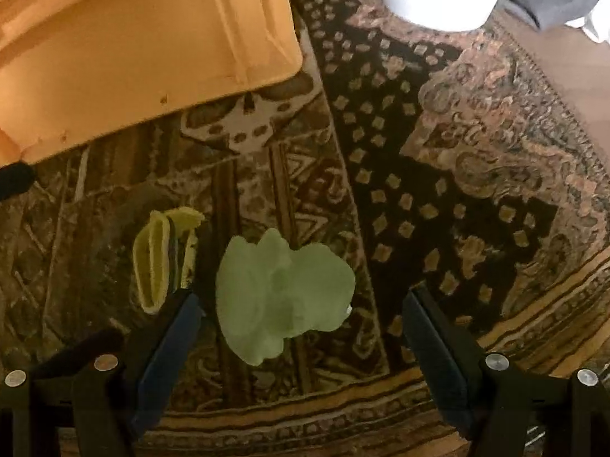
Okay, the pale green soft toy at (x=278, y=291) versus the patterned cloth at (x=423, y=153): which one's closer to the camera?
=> pale green soft toy
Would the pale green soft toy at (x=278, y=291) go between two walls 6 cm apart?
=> Yep
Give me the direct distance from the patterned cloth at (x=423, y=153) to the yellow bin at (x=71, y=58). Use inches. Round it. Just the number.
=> 9
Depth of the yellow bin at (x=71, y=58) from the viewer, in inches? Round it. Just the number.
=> 7
